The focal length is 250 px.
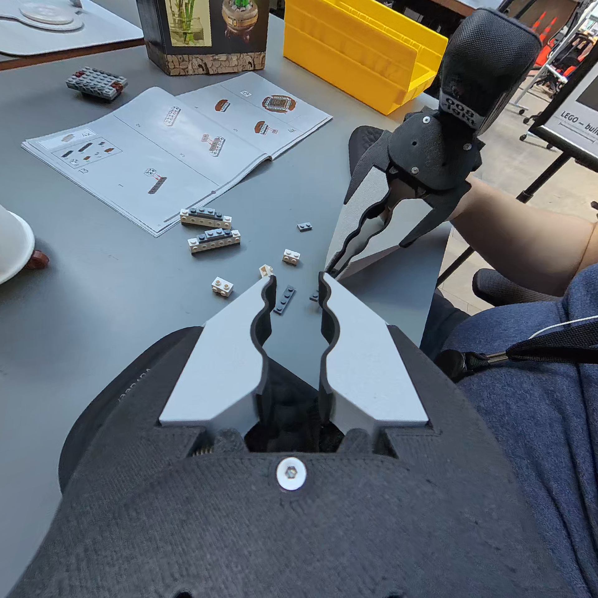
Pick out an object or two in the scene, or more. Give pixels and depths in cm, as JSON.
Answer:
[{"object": "grey plate assembly", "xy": [95, 84], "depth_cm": 30.6}, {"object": "yellow bin", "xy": [356, 55], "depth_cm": 46.4}, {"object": "open instruction booklet", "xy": [177, 145], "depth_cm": 30.5}]

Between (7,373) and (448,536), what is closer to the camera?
(448,536)

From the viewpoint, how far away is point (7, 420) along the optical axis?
14.9 cm

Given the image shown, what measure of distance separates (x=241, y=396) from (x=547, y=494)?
220 millimetres

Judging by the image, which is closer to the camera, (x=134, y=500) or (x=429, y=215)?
(x=134, y=500)

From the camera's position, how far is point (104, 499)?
0.165 feet

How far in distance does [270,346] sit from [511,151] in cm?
371.0

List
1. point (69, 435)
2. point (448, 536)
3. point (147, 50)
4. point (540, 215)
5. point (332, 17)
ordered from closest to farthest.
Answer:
point (448, 536) < point (69, 435) < point (540, 215) < point (147, 50) < point (332, 17)

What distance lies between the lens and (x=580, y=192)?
249.4 cm

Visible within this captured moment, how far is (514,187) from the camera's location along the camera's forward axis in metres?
2.225

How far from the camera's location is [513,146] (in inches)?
108.55

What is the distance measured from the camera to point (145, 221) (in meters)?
0.243

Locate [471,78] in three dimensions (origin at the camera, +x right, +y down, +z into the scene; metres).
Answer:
(0.097, -0.124, 0.141)

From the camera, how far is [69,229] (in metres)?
0.220

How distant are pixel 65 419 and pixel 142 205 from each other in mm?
194

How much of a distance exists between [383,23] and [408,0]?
1.159m

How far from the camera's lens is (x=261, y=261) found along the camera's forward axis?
0.826 feet

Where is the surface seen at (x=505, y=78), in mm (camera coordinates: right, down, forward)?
(108, -116, 132)
